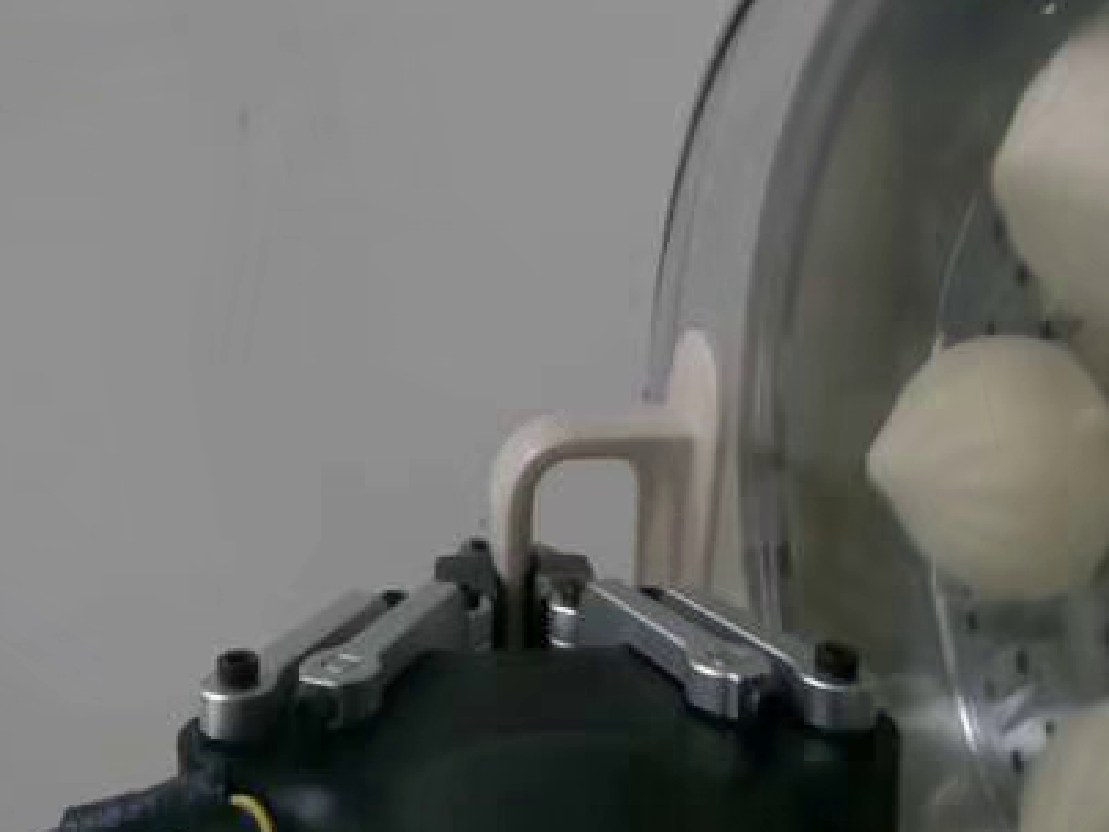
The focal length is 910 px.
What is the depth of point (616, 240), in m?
0.504
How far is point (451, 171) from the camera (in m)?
0.505
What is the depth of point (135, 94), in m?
0.505
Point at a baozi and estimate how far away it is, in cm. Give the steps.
Position in the image: (997, 468)
Endpoints: (923, 555), (1095, 382)
Size in pixels = √((1095 − 923)² + (555 − 382)²) = 244 px
True size ≈ 7.0 cm
Depth = focal length × true size / size in pixels = 910 × 7.0 / 244 = 26.1 cm
